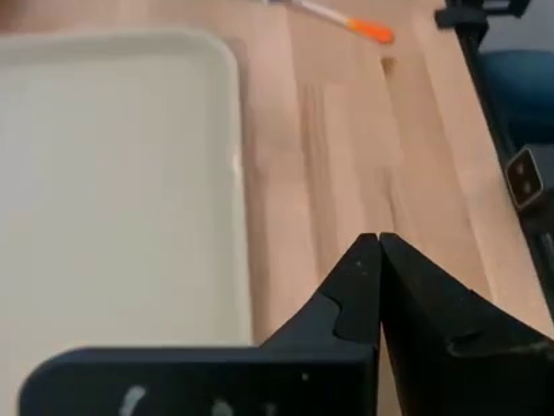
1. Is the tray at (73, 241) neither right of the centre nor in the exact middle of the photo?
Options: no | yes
yes
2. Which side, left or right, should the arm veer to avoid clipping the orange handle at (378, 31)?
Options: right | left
left
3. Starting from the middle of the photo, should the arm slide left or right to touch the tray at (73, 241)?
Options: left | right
left
